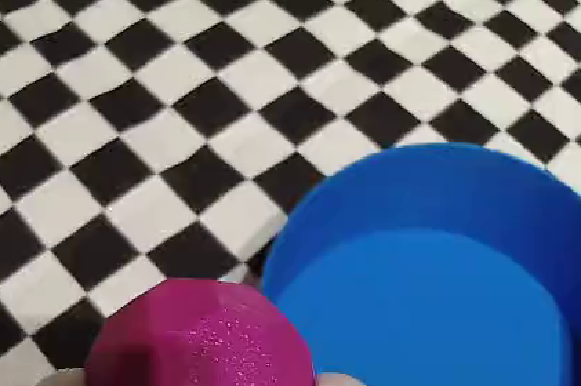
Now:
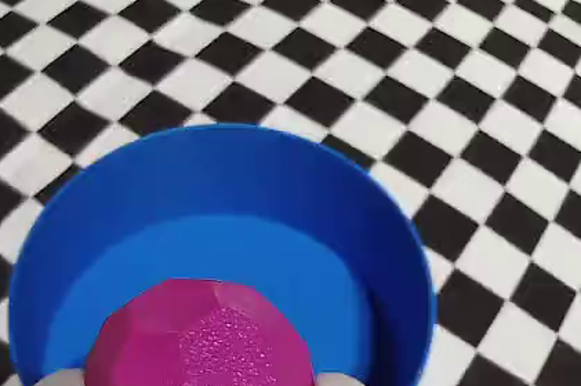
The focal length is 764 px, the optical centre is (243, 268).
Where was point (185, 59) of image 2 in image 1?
[411, 66]
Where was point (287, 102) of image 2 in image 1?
[509, 131]
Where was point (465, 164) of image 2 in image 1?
out of view
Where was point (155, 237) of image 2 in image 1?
[379, 245]
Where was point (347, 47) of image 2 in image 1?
[561, 85]
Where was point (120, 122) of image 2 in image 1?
[347, 118]
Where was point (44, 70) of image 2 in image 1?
[266, 48]
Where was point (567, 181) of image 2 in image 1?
out of view
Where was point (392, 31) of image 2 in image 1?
out of view
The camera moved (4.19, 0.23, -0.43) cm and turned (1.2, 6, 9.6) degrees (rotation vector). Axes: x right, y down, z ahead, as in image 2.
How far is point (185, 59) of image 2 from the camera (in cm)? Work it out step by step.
In image 1: (411, 66)
Lens distortion: too large to triangulate
Estimated depth: about 26.9 cm
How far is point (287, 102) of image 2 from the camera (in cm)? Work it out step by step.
In image 1: (509, 131)
Lens distortion: too large to triangulate
Estimated depth: about 25.9 cm
